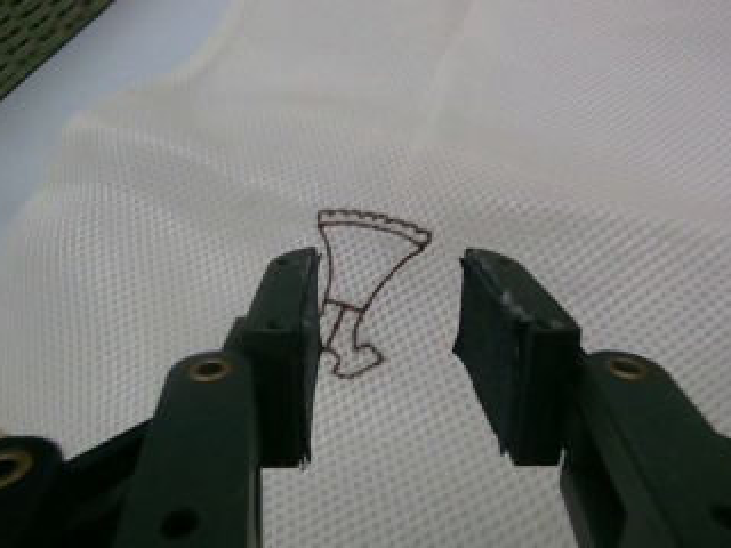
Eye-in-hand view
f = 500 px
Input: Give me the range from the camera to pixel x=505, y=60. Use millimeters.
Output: Close to 261 millimeters.
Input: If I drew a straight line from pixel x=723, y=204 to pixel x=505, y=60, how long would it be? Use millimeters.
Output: The distance is about 126 millimeters.
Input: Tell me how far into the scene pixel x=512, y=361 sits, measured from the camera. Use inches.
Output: 3.1 inches from the camera.
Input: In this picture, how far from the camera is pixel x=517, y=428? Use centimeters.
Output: 8.0 centimeters, roughly.
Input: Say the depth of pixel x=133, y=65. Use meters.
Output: About 0.354 meters from the camera.
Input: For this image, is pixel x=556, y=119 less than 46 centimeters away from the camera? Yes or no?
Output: Yes.
